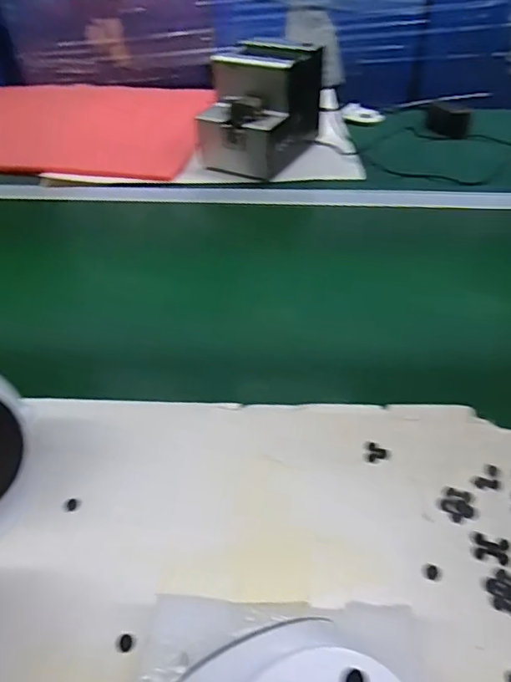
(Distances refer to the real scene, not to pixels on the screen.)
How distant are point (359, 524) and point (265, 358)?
90.2cm

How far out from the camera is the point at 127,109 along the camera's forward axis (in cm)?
103.0

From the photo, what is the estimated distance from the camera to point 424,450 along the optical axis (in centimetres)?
40.4

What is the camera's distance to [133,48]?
102.8 centimetres

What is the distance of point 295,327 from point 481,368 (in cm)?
42.5

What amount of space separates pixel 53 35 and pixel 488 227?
953mm

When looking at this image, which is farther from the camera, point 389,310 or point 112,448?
point 389,310

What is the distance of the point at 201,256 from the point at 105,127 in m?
0.336

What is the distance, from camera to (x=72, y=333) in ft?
3.651

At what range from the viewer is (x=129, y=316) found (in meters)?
1.173

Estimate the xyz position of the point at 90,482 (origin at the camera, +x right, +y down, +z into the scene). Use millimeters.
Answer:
(-124, 107, 389)

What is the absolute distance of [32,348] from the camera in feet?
3.485

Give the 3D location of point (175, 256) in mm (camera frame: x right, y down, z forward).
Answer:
(-182, -194, 1179)

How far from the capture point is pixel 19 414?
34.3cm

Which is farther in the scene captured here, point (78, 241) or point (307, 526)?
point (78, 241)

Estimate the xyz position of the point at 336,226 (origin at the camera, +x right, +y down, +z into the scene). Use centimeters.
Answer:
(19.1, -26.7, 120.6)

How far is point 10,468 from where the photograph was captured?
34.3 centimetres

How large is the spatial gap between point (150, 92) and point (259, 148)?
0.422m

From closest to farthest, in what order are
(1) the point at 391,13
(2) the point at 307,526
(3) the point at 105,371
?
(2) the point at 307,526 < (1) the point at 391,13 < (3) the point at 105,371

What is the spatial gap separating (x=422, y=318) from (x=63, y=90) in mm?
881

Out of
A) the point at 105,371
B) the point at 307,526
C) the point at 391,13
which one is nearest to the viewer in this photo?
the point at 307,526

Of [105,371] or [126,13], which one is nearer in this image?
[126,13]

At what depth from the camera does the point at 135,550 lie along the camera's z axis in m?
0.370
